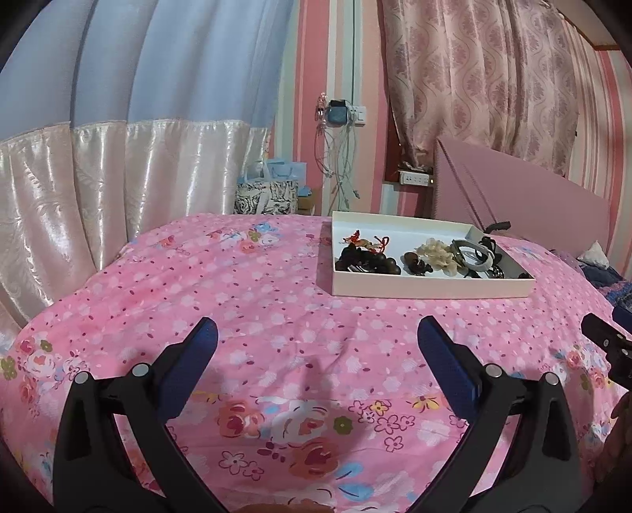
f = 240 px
The Euclidean distance from the surface at (117, 252) to the bedspread at (253, 300) measures 30.7 centimeters.
Comparing the bedspread at (253, 300) with the surface at (202, 444), the nearer to the camera is the surface at (202, 444).
Taking the surface at (313, 437) as the reference, the surface at (430, 122) is farther away by 82.8 centimeters.
The surface at (225, 145) and the surface at (324, 263) differ in depth, and the closer of them is the surface at (324, 263).
The camera is separated from the surface at (117, 252) by 33.9 centimeters.
In this image, the depth of the surface at (388, 87) is roughly 89.5 centimeters.
A string stretched from the surface at (313, 437) to the surface at (225, 145) would measure 63.9 centimeters.
